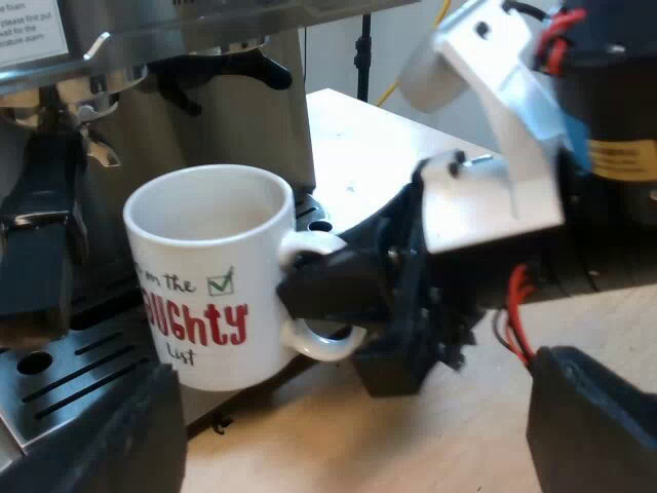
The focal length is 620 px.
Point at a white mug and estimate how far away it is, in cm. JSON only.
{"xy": [210, 272], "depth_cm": 28.0}
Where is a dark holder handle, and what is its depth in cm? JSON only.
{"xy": [41, 226], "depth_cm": 21.8}
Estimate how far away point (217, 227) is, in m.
0.347
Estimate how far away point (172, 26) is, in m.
0.274
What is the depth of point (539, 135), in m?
0.210
